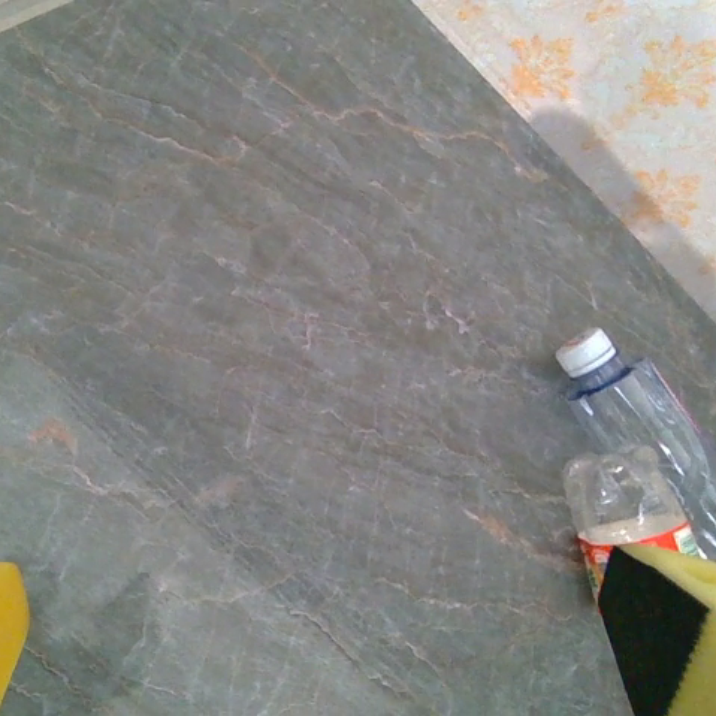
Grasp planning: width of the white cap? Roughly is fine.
About 3 centimetres.
